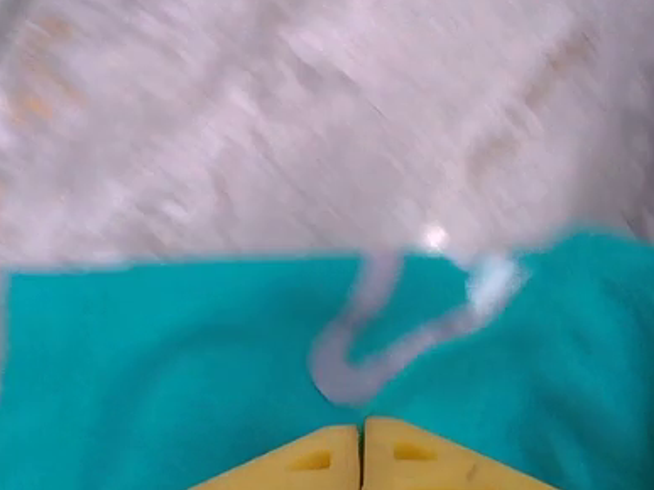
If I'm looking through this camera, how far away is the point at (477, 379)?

The point at (477, 379) sits about 23.0 cm away.

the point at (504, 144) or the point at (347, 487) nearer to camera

Should be the point at (347, 487).

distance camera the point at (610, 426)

That's 23.1 cm.

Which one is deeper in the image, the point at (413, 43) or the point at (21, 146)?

The farther one is the point at (413, 43).

